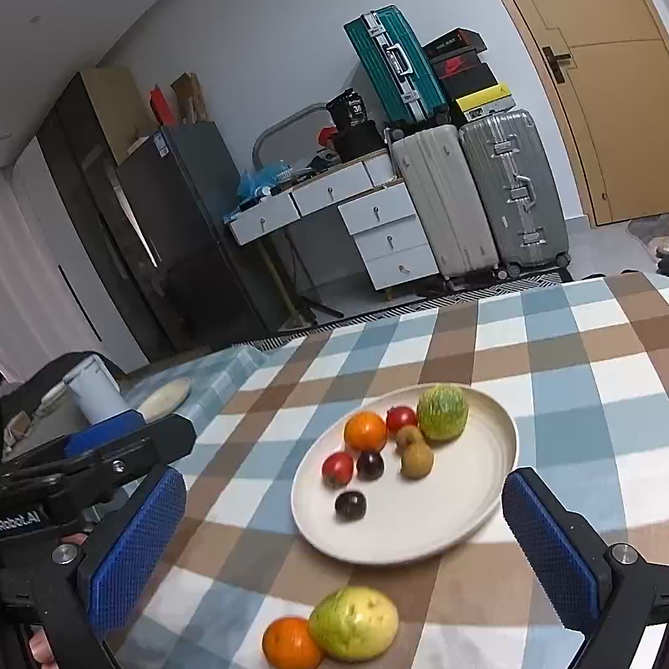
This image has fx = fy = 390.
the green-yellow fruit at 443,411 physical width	0.044 m
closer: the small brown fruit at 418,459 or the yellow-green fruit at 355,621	the yellow-green fruit
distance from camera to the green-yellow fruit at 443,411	0.315 m
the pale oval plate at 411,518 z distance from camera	0.278 m
